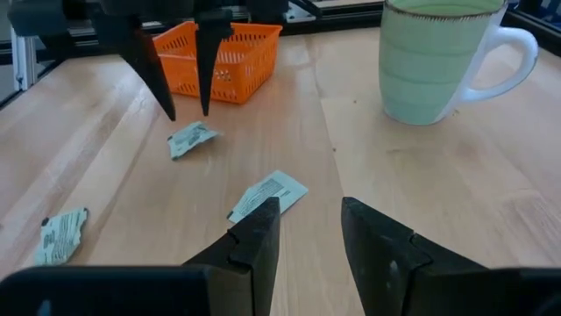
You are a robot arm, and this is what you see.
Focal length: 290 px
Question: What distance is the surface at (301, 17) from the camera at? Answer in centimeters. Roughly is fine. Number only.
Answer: 47

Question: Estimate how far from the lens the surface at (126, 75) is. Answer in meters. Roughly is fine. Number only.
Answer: 0.42

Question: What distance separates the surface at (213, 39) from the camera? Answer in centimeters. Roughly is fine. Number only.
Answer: 21

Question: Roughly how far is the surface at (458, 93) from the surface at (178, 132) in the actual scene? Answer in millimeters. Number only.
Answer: 261

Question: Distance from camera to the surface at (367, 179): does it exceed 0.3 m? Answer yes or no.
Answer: No.

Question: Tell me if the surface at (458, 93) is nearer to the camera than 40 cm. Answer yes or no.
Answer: Yes.

